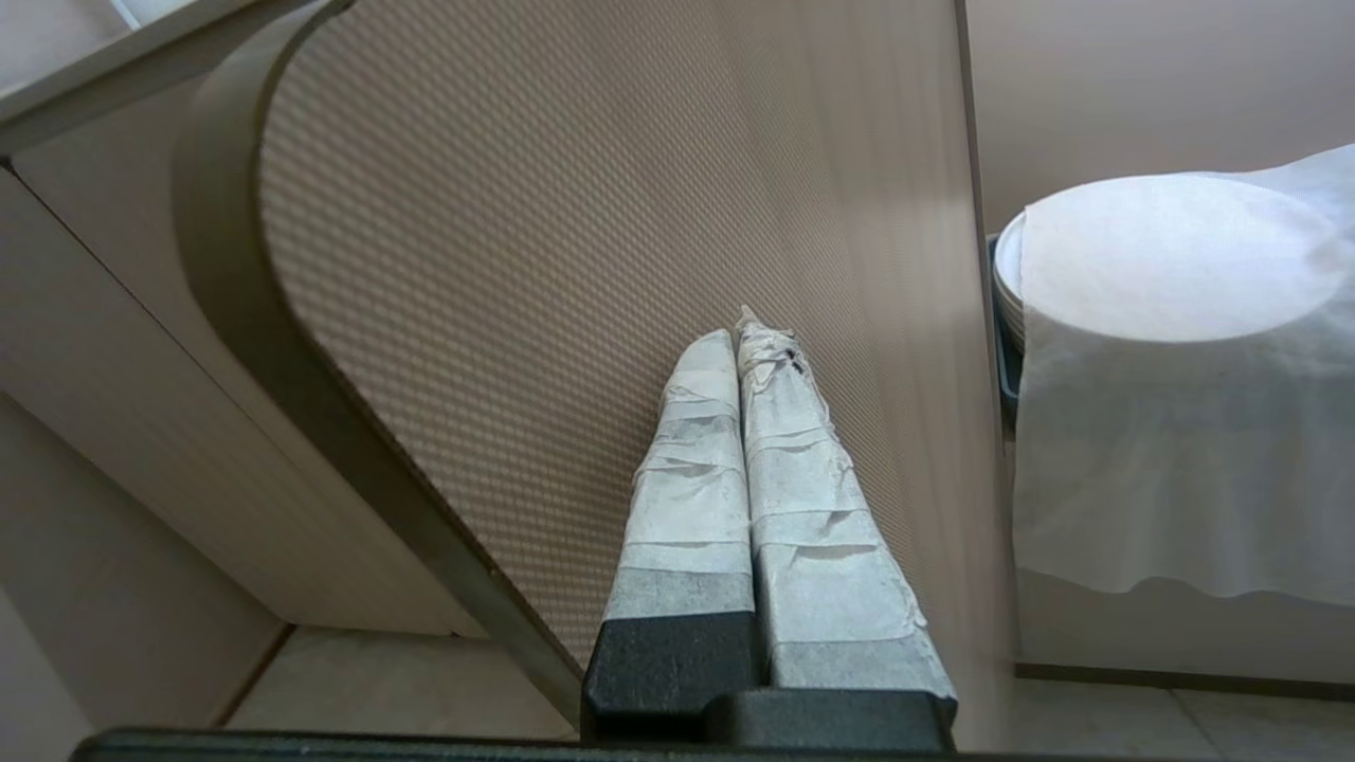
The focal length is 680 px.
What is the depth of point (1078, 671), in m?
0.789
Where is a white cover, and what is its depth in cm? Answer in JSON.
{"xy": [1188, 416], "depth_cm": 51.9}
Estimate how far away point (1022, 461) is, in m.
0.588
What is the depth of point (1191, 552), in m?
0.597
